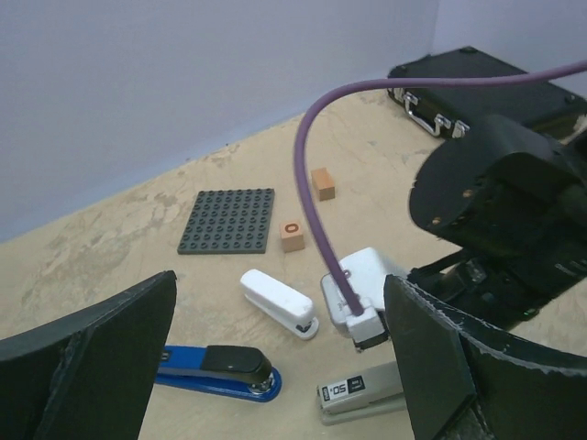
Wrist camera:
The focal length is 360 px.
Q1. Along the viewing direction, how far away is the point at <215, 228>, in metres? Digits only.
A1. 0.531

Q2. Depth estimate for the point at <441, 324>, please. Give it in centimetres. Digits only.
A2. 9.1

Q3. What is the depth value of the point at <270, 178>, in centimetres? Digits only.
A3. 61.6

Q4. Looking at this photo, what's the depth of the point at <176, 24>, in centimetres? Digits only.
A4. 56.2

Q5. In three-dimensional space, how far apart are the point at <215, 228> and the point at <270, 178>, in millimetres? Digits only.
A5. 142

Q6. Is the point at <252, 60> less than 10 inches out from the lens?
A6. no

